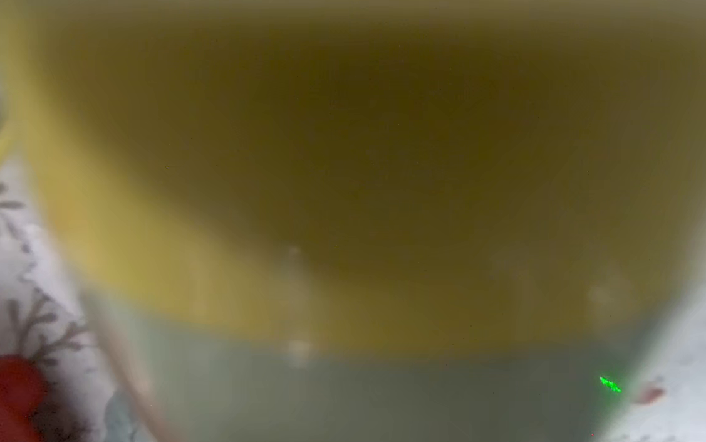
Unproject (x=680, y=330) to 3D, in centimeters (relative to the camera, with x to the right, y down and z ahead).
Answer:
(6.6, 2.1, 8.0)

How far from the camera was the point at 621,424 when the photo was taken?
8.9cm

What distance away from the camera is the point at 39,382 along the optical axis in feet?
0.30

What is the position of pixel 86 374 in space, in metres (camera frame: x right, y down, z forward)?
(-0.059, 0.032, 0.093)

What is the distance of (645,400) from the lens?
0.09m

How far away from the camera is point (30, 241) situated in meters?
0.08

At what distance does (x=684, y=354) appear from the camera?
0.08 m

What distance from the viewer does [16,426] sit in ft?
0.28

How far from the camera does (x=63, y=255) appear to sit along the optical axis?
82 millimetres

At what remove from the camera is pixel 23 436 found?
0.277 ft
